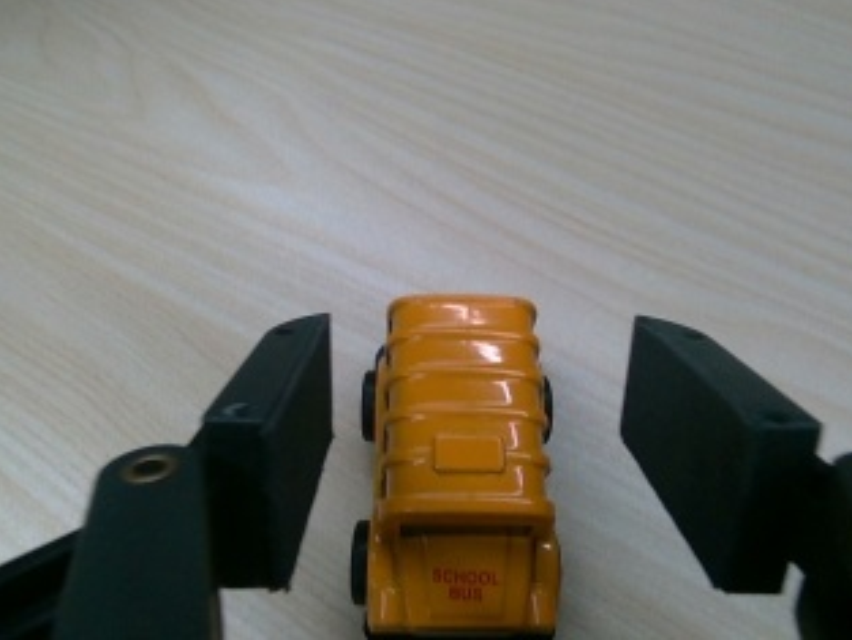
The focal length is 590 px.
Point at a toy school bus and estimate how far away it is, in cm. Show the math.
Location: (464, 458)
Opposite edges: (377, 465), (548, 465)
Size in the image = 548 - 377 = 171 px
Real size ≈ 2.5 cm
Distance = focal length · real size / size in the image = 590 · 2.5 / 171 = 8.6 cm
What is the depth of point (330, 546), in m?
0.13
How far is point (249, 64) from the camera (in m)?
0.20
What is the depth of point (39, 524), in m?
0.13
